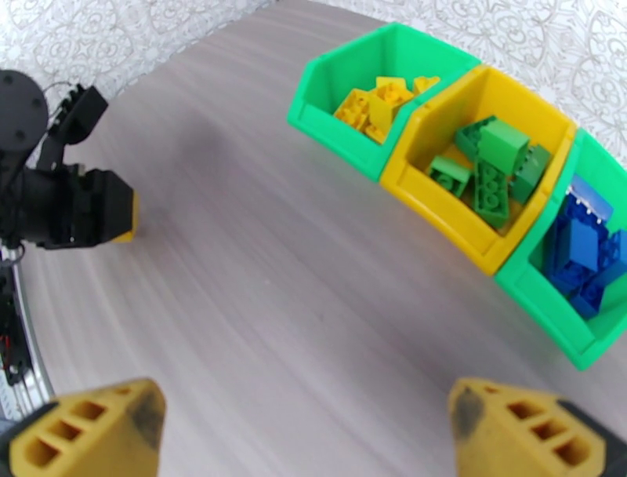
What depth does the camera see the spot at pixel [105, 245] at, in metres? Roughly 0.312 metres.
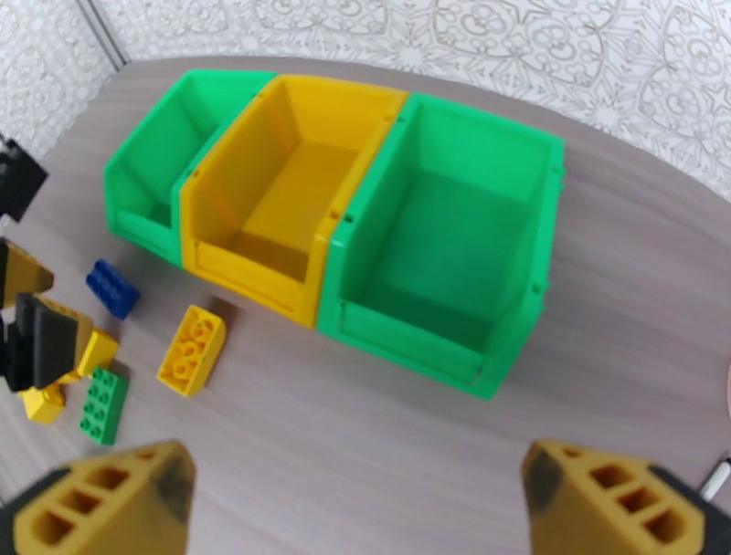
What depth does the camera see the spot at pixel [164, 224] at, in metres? Roughly 0.335 metres.
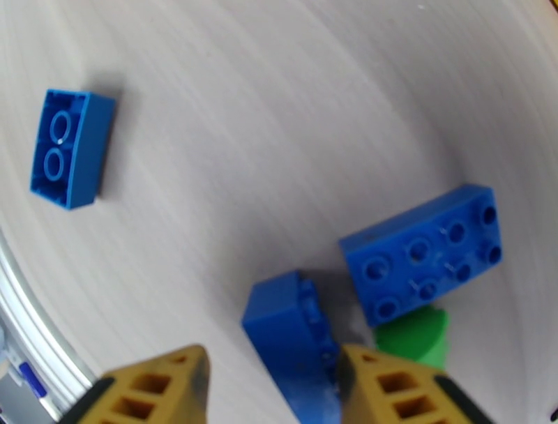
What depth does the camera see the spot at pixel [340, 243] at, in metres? Roughly 0.107 metres.
